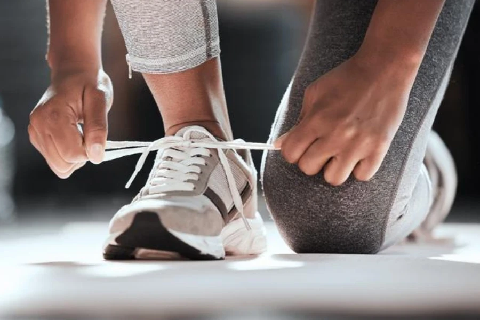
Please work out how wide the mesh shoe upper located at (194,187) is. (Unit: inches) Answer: Around 4.4 in
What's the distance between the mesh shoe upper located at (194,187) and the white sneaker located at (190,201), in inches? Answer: Around 1.1 in
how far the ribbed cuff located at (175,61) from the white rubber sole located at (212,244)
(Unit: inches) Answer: Around 8.8 in
